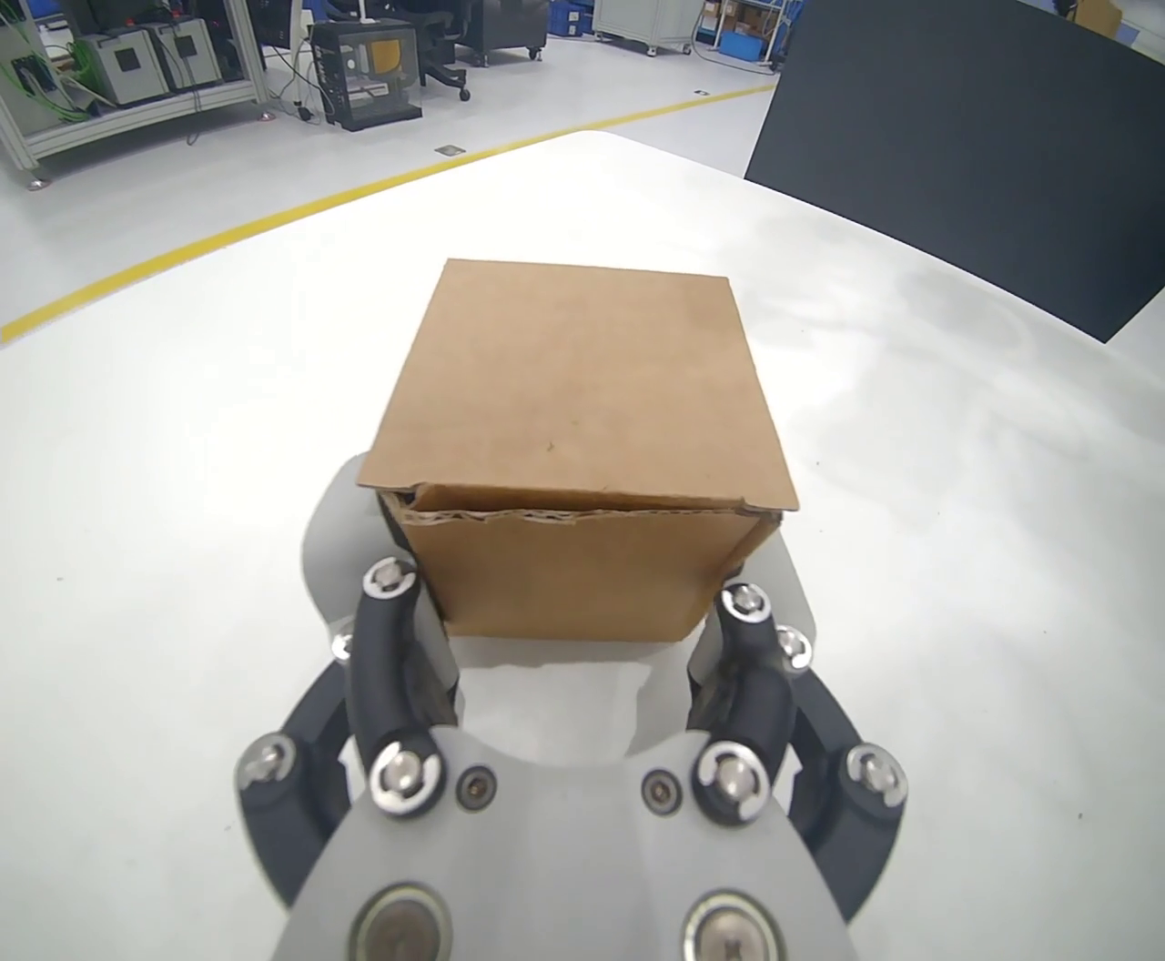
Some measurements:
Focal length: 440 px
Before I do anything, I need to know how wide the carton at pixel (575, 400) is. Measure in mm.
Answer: 84 millimetres
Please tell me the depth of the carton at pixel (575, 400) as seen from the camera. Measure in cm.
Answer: 9.6 centimetres
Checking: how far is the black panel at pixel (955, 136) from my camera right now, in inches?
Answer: 25.2 inches
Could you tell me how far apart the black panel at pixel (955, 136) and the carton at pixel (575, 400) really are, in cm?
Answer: 100.4 centimetres
